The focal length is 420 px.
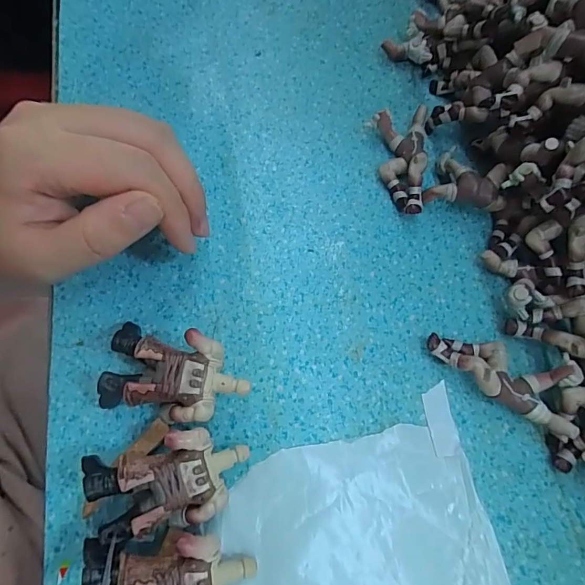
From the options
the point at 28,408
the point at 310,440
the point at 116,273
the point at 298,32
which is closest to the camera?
the point at 310,440

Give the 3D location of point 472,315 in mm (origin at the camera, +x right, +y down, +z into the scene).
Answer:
(87, 11, 204)

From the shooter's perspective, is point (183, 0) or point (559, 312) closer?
point (559, 312)

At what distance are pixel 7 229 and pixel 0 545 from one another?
0.674 ft

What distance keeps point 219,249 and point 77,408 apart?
0.10m

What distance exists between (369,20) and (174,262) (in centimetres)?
20.3

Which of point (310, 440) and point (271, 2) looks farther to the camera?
point (271, 2)

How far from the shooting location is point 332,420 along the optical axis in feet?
0.61

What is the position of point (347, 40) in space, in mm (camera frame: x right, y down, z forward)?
(35, -158, 265)

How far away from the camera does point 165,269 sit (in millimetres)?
211

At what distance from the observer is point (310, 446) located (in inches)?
7.14

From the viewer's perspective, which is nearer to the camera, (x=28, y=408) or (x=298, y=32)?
(x=298, y=32)

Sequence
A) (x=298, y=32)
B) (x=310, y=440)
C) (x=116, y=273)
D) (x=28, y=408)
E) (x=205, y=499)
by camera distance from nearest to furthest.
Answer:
(x=205, y=499)
(x=310, y=440)
(x=116, y=273)
(x=298, y=32)
(x=28, y=408)

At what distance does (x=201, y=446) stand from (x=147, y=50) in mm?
230

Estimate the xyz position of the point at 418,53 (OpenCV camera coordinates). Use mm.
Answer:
(71, -134, 237)

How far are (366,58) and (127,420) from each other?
0.24m

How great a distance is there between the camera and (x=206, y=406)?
0.17 meters

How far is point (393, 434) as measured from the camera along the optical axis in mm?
183

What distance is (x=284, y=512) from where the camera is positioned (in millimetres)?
172

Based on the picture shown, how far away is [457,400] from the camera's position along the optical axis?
0.19 m

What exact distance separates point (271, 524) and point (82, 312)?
0.13 metres

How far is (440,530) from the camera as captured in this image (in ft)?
0.56

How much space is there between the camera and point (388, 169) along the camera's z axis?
8.76 inches
